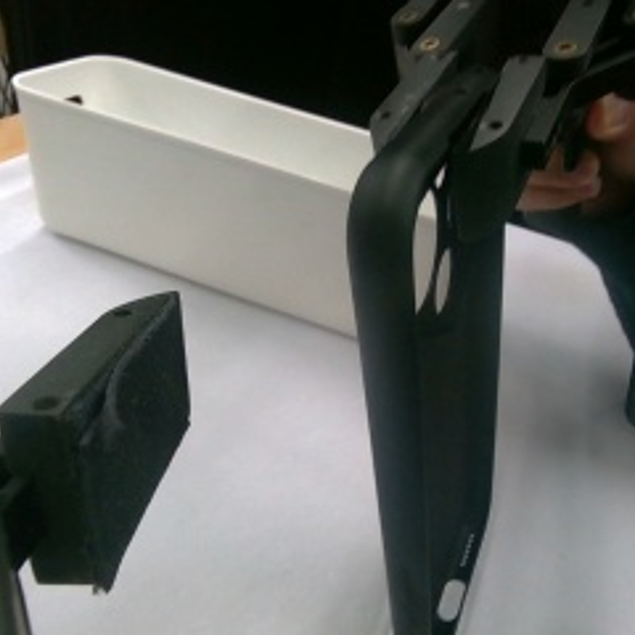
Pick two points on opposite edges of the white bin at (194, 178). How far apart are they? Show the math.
Physical span ≈ 12.5 cm
Edges: (162, 269), (222, 91)
Span in pixels = √((222 − 162)² + (269 − 91)²) = 188 px
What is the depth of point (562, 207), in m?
0.230
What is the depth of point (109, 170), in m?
0.325
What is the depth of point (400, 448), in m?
0.107
